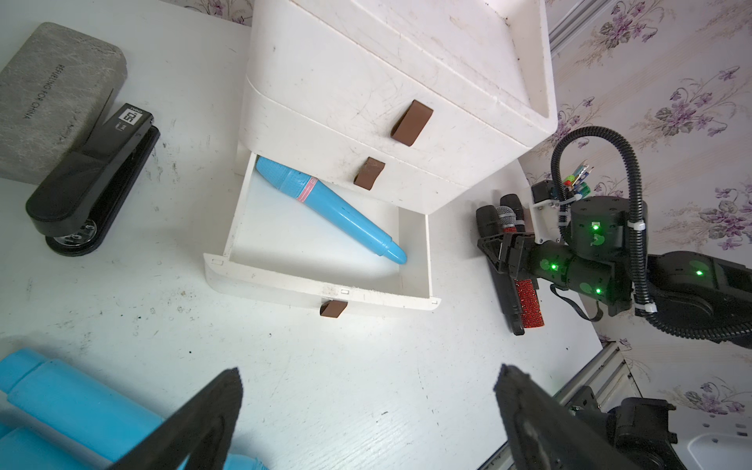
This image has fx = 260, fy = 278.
Left or right of the claw is the grey case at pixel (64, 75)?

Left.

Need the left-right offset of the bottom drawer at pixel (291, 260) wrt the fingertips.

Left by 10.3 cm.

how far till the fingertips are even with the grey case

23.3 cm.

How far does the hand need to go straight ahead to be even with the black stapler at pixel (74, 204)?

13.7 cm.

which direction should the robot hand go, and how much, to face the black stapler straight on

Left by 24.0 cm and up by 1.0 cm.

